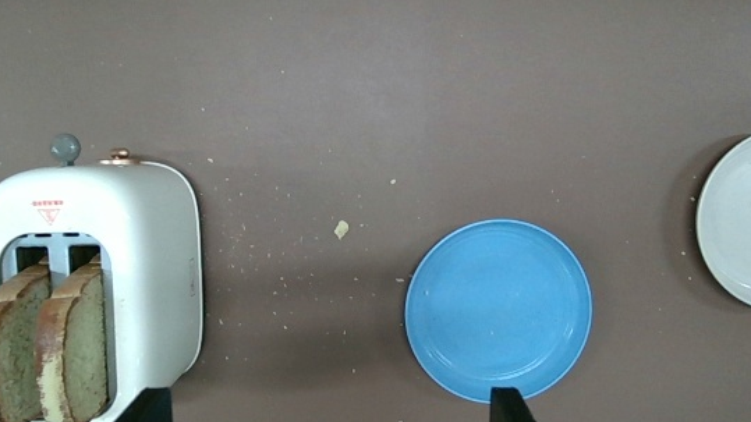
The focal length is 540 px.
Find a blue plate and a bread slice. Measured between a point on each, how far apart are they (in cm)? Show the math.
Blue plate: at (499, 294), depth ≈ 58.2 cm
Bread slice: at (2, 397), depth ≈ 36.5 cm
Difference across the image ≈ 39.3 cm
Depth difference = 58.2 - 36.5 = 21.7 cm
Straight-line distance = √(difference across the image² + depth difference²) = √(39.3² + 21.7²) = 44.9 cm
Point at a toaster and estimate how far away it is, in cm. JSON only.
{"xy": [126, 211], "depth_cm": 42.3}
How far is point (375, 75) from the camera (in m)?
0.572
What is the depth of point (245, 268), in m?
0.583
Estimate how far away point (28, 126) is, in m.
0.571
